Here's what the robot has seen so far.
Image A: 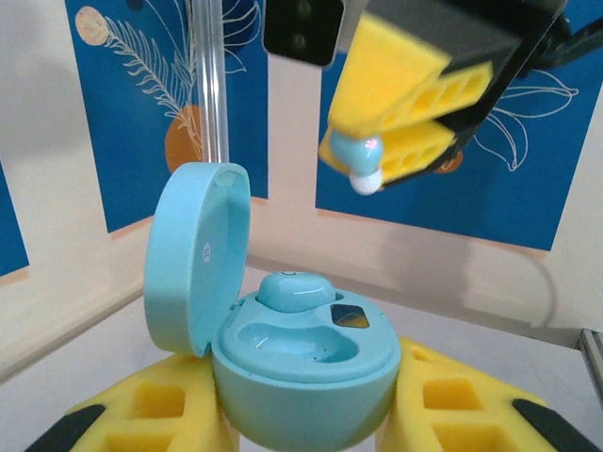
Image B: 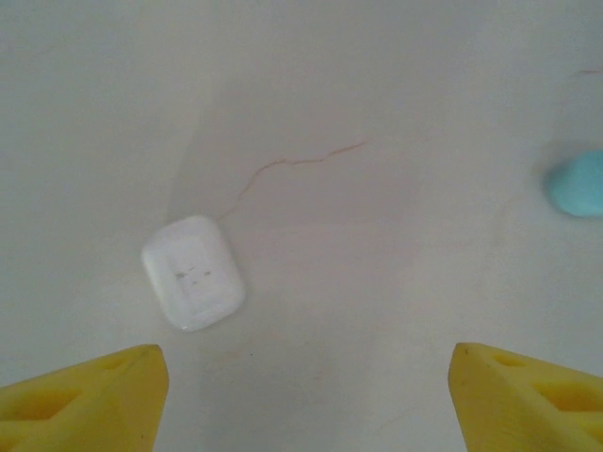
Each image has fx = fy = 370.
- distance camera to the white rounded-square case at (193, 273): 20 cm
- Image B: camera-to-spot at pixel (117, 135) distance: 23 cm
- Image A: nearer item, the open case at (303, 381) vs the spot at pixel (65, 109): the open case at (303, 381)
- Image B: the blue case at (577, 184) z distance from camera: 23 cm
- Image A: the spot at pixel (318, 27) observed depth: 19 cm
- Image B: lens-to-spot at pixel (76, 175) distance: 22 cm
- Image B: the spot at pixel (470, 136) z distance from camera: 25 cm
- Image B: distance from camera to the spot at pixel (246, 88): 24 cm
